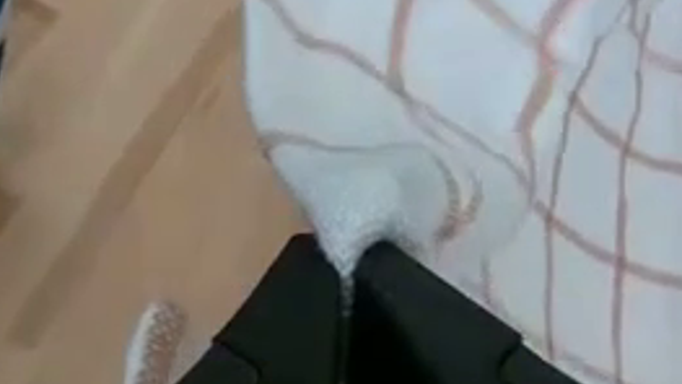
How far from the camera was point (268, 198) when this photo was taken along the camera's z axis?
1.358 feet

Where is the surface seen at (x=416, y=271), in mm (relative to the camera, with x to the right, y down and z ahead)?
(8, 8, 93)

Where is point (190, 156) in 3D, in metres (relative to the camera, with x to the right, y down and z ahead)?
(-0.075, -0.018, 0.413)

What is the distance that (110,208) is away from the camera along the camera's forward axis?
39.1 cm

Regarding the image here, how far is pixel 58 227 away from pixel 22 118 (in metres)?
0.06

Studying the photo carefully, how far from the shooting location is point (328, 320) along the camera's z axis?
0.258ft

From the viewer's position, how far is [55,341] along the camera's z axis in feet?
1.18

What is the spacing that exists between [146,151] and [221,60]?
6.8cm

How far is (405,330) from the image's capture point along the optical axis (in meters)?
0.08

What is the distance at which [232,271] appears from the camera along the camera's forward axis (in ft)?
1.29

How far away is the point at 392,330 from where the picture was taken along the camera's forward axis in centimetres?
7.9

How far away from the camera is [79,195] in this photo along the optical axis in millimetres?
390

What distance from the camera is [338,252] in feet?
0.32

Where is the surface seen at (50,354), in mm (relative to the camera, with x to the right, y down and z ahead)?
(-126, 70, 357)
